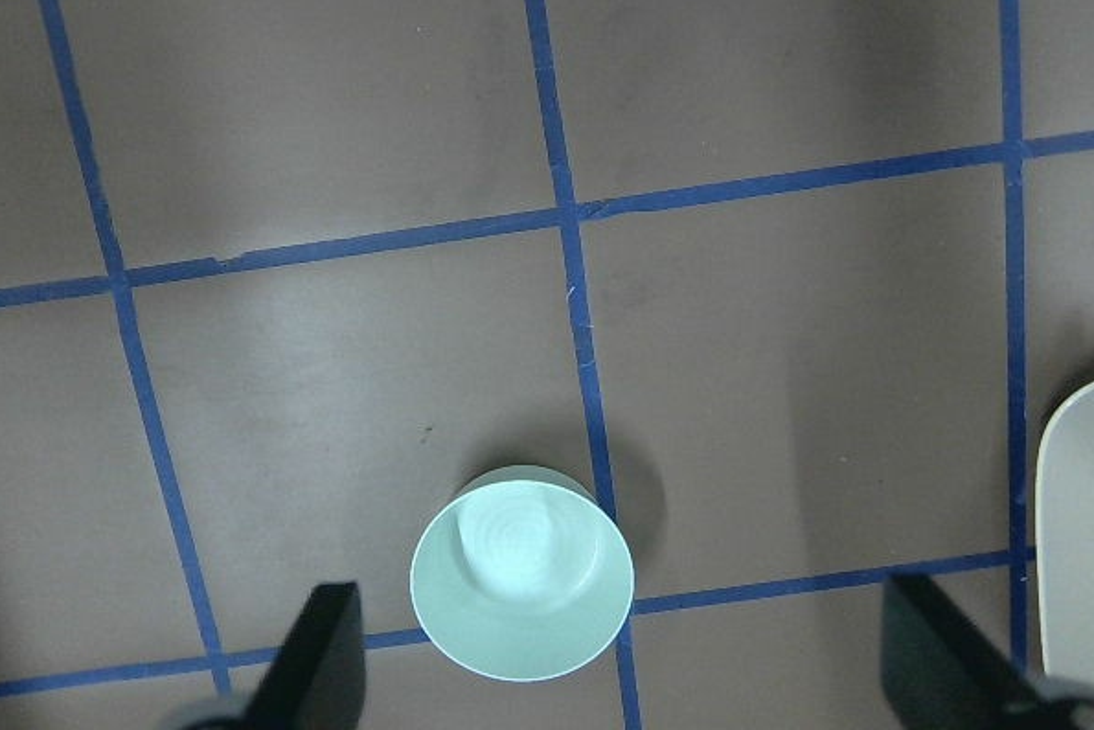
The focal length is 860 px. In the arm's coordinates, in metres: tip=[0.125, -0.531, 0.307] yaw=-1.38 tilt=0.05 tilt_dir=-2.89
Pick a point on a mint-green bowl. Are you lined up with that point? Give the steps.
Mint-green bowl: pixel (523, 572)
Where the gripper would land: (575, 304)
Gap right in the image ≈ -0.033 m
Gap up in the image ≈ -0.160 m
Image right, in the arm's axes = (cos(yaw), sin(yaw)) = (cos(-1.38), sin(-1.38)) = (0.190, -0.982)
Image up, in the arm's axes = (-sin(yaw), cos(yaw)) = (0.982, 0.190)
Move = gap right × image right + gap up × image up = -0.033 × (0.190, -0.982) + (-0.160) × (0.982, 0.190) = (-0.163, 0.002) m
New position = tip + move = (0.125, -0.531) + (-0.163, 0.002) = (-0.038, -0.529) m
Length of the move = √((-0.163)² + 0.002²) = 0.163 m
Lined up (within 0.02 m)? 0.163 ≥ 0.02, so no
